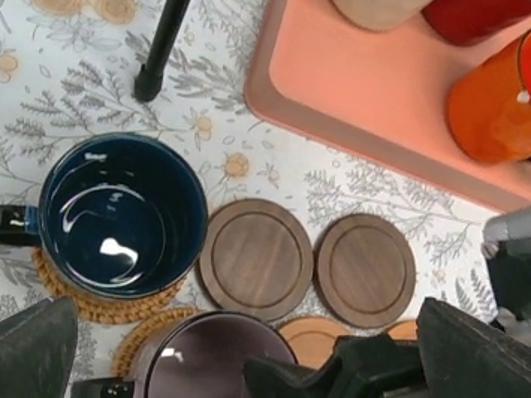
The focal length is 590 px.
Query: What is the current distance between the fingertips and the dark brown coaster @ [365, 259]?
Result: 0.32 m from the fingertips.
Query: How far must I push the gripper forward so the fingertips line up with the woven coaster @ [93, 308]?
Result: Around 0.13 m forward.
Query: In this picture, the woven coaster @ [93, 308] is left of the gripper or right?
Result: Left, no doubt.
